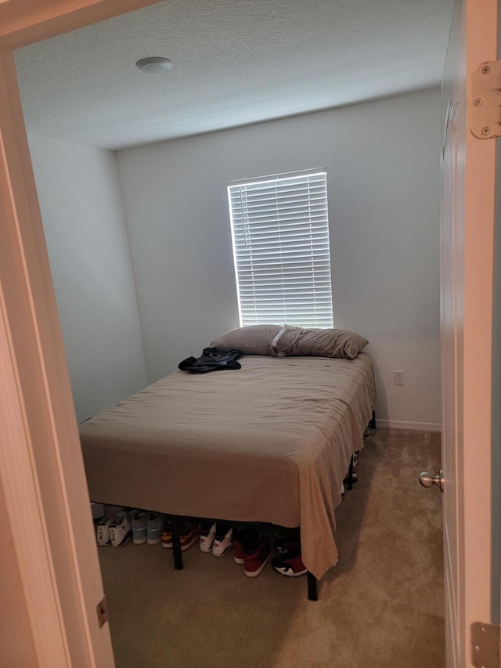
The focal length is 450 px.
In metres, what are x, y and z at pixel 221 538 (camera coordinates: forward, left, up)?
(2.35, 0.15, -1.07)

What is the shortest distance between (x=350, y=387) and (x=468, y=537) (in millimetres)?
2227

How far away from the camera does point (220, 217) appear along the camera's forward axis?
3982 mm

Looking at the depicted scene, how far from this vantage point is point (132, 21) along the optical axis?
1817 millimetres

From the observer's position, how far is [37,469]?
2.60 feet

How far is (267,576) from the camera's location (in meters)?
2.16

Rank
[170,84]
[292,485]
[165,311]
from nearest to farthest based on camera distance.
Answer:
[292,485] → [170,84] → [165,311]

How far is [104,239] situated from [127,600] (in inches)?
116

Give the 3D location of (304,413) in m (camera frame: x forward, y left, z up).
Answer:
(2.37, -0.29, -0.42)

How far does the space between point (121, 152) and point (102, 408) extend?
236 cm

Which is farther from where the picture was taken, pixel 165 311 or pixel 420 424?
pixel 165 311

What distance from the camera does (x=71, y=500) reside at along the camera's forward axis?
2.78ft

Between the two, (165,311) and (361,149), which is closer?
(361,149)

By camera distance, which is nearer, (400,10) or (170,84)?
(400,10)

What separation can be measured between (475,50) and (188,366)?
307cm

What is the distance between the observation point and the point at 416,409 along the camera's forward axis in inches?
142

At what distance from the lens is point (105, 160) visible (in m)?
4.08

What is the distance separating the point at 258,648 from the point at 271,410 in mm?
1081

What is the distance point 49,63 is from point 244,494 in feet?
7.25

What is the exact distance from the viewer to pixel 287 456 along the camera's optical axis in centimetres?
195

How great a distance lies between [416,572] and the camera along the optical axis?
2.09 metres

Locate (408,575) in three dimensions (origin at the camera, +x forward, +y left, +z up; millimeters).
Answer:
(2078, -731, -1118)

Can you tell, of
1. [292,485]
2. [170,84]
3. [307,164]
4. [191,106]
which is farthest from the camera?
[307,164]
